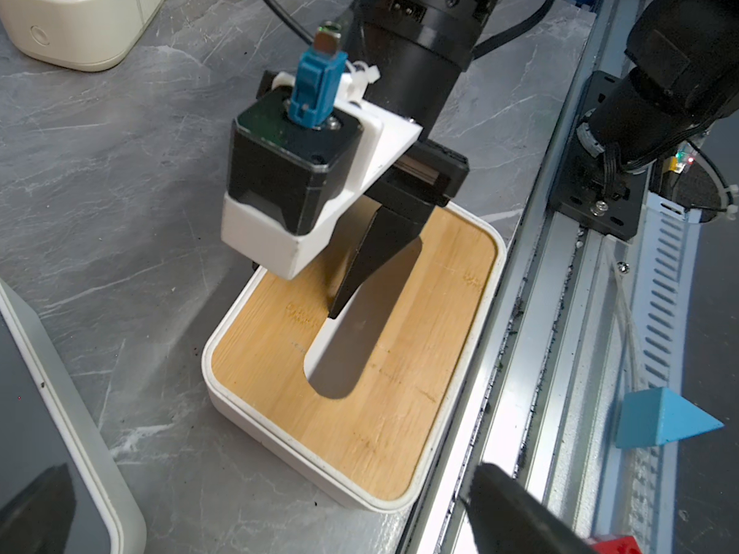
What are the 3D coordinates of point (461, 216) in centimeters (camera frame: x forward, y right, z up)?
(28.3, 5.5, 3.7)

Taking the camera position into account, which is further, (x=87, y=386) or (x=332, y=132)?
(x=87, y=386)

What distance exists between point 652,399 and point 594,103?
29.1 centimetres

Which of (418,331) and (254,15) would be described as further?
(254,15)

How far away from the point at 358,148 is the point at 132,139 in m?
0.28

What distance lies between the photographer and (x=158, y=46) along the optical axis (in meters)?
0.37

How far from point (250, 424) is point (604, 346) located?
0.892 ft

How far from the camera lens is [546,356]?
0.34 m

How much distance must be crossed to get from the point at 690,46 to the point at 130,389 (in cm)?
45.0

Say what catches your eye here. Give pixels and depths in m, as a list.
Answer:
- bamboo-topped tissue box [387,397]: 0.223 m

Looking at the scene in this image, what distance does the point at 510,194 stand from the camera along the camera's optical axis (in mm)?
398

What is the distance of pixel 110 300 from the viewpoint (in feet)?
0.84

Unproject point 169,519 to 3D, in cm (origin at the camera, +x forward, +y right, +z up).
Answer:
(22.0, -11.3, -12.9)

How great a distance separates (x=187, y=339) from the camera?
0.859 ft

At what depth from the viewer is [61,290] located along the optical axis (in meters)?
0.25

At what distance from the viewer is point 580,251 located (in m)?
0.39

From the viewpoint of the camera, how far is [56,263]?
25.5 cm

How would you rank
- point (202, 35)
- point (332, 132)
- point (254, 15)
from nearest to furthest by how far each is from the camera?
1. point (332, 132)
2. point (202, 35)
3. point (254, 15)
